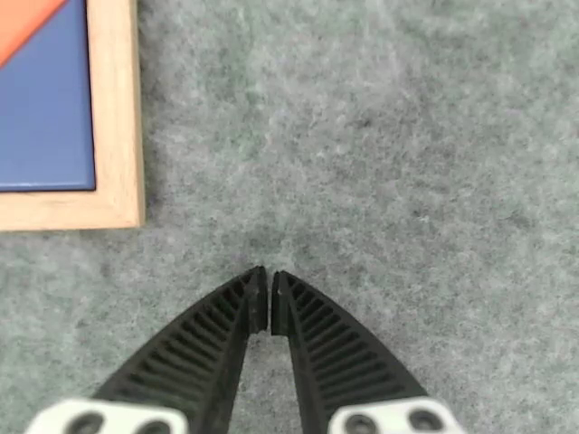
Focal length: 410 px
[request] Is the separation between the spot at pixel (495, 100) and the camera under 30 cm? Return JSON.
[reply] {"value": true}
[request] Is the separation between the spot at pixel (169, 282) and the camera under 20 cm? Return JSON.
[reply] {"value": true}
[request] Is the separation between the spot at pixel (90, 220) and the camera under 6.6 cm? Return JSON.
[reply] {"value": false}
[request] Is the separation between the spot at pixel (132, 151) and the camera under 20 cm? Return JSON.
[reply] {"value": true}
